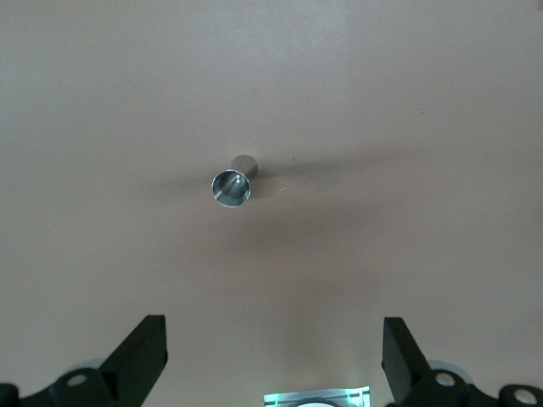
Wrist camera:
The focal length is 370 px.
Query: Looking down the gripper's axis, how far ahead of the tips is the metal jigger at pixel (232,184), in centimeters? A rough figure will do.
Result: About 32 cm
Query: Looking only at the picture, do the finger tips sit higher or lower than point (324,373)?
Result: Higher
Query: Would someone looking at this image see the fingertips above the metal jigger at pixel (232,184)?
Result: No
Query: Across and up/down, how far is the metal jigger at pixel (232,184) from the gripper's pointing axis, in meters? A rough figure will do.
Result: Left by 0.08 m / up by 0.03 m
